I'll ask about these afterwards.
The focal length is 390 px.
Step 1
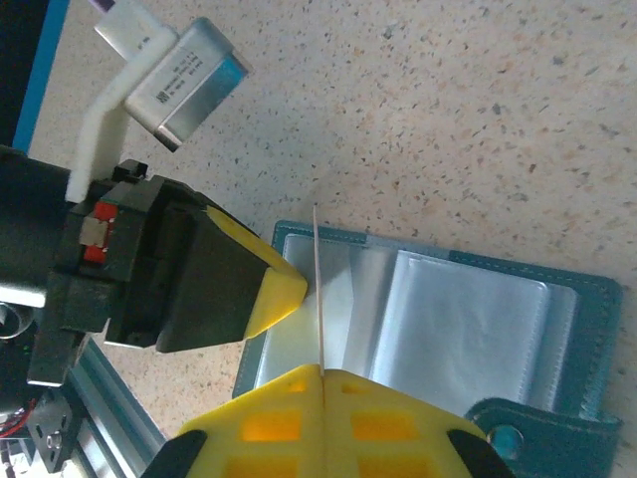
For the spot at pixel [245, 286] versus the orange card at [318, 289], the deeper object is the orange card at [318, 289].
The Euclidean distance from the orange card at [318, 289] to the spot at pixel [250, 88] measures 143 millimeters.
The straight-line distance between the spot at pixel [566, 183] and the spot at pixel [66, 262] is 174 millimeters.
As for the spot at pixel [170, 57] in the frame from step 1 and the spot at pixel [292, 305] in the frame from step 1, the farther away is the spot at pixel [292, 305] in the frame from step 1.
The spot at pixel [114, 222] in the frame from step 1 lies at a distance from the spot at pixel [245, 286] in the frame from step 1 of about 58 millimeters.
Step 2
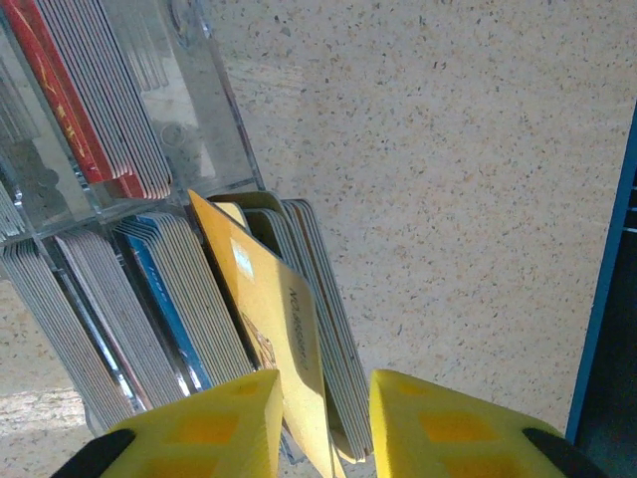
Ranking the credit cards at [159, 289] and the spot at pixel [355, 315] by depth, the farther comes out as the spot at pixel [355, 315].
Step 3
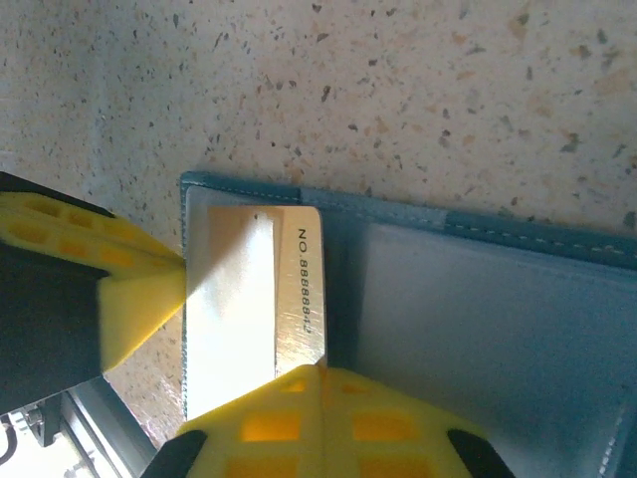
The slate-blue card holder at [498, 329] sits 84 millimeters from the camera.
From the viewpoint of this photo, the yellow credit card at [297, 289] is 99 millimeters away.
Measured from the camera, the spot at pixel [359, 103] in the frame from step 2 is 222 millimeters away.
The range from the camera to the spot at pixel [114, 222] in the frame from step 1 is 120 millimeters.
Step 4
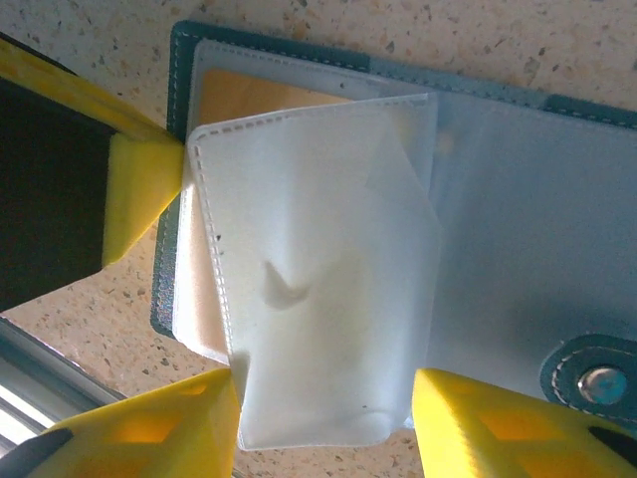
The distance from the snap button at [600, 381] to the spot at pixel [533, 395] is 18 millimeters.
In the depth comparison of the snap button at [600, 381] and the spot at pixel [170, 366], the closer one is the snap button at [600, 381].
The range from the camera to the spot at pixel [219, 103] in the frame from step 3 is 129 millimeters.
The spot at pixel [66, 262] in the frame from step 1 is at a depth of 120 millimeters.
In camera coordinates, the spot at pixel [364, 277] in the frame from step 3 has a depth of 101 millimeters.
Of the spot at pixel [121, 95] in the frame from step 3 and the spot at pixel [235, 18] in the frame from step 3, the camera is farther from the spot at pixel [121, 95] in the frame from step 3.
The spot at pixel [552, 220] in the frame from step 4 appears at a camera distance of 96 millimeters.
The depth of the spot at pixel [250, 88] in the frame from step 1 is 251 millimeters.
